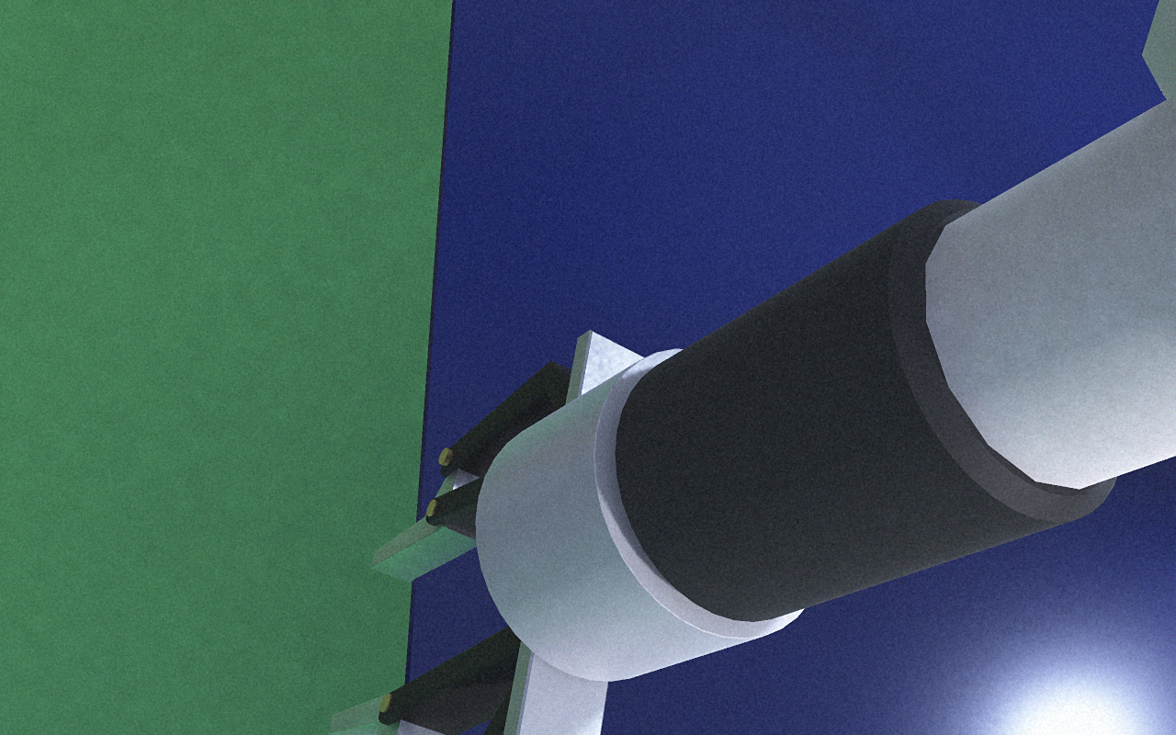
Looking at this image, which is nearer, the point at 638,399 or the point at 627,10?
the point at 638,399

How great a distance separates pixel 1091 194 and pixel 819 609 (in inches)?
15.64

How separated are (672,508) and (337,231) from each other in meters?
1.205

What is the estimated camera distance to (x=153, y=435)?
127.1 centimetres

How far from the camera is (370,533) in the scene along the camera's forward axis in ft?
4.036

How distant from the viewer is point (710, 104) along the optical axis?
683mm

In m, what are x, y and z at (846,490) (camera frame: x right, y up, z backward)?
(0.038, -0.018, -0.204)

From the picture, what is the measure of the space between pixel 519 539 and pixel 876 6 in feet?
1.761

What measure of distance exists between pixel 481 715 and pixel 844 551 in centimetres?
12.8

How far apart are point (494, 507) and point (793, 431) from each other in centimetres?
8.2

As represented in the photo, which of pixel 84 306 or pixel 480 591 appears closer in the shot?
pixel 480 591

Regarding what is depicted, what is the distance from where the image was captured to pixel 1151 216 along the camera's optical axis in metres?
0.165

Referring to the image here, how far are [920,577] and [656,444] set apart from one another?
35.7cm

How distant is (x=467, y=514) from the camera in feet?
1.108

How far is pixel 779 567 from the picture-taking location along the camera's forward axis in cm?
22.4

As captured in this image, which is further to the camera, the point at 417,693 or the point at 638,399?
the point at 417,693

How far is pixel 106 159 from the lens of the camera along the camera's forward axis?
1429 millimetres

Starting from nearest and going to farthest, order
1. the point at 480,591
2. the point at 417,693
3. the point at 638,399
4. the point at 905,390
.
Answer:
the point at 905,390, the point at 638,399, the point at 417,693, the point at 480,591

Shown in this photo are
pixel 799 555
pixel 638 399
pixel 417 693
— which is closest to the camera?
pixel 799 555

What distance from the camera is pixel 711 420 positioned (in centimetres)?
22.2

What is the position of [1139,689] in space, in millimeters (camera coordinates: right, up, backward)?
(217, -127, -541)

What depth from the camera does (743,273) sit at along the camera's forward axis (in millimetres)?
633

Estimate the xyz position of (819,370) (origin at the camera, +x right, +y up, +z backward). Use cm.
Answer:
(3.4, 0.0, -20.3)
